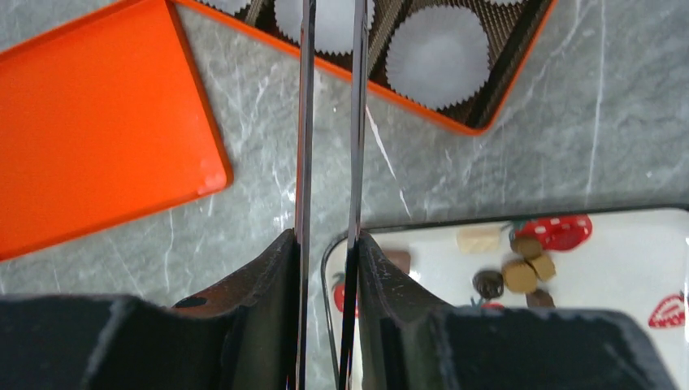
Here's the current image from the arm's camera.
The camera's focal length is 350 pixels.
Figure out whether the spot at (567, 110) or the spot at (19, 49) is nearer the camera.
spot at (567, 110)
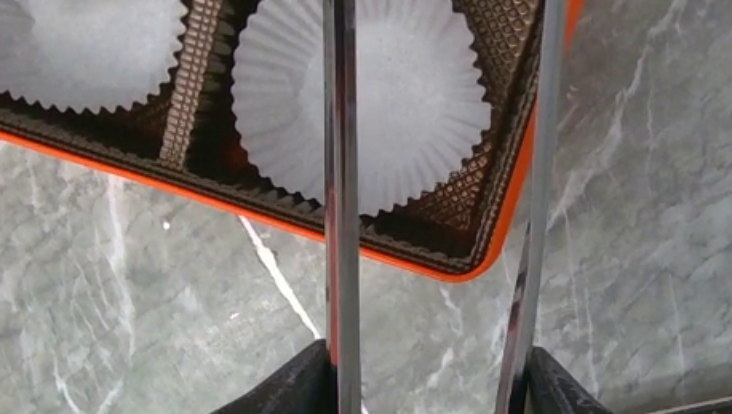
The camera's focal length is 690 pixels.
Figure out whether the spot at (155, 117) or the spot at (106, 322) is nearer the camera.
spot at (155, 117)
